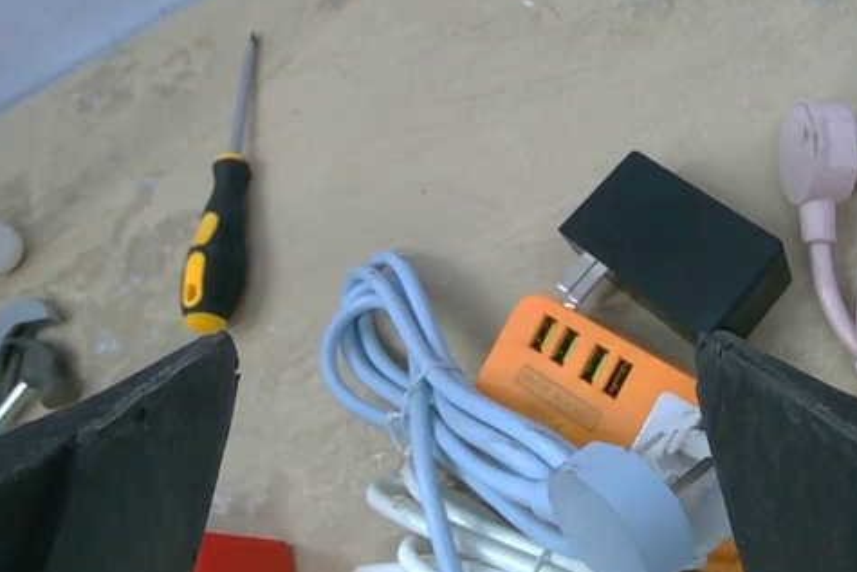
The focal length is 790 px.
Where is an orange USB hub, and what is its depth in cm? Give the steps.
Location: (571, 376)
Opposite edges: (500, 335), (647, 416)
Size in pixels = √((647 - 500)² + (416 - 335)²) = 168 px
Physical size ≈ 6.0 cm
Depth = focal length × physical size / size in pixels = 790 × 6.0 / 168 = 28.2 cm
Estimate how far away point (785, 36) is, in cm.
32.5
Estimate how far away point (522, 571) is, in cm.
24.2
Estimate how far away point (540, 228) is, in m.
0.341
